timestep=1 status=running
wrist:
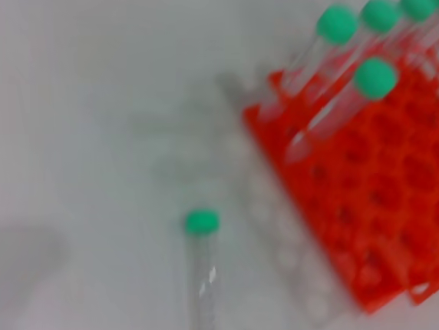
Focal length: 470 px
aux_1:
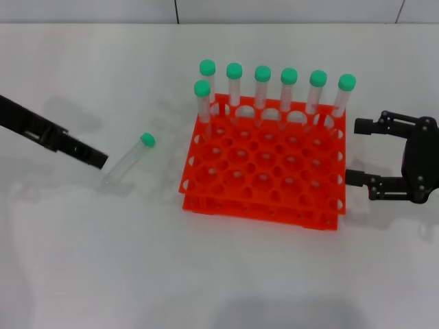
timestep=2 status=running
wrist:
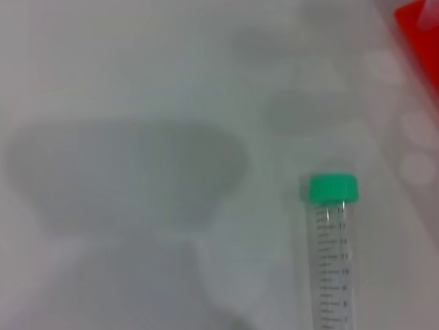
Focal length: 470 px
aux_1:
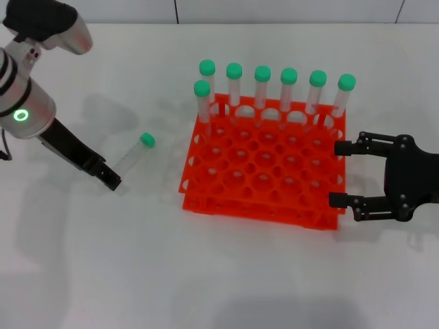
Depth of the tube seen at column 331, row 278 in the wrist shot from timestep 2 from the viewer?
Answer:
8.3 inches
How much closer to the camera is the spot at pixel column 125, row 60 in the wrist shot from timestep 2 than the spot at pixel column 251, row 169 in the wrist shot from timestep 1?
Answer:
4.9 inches
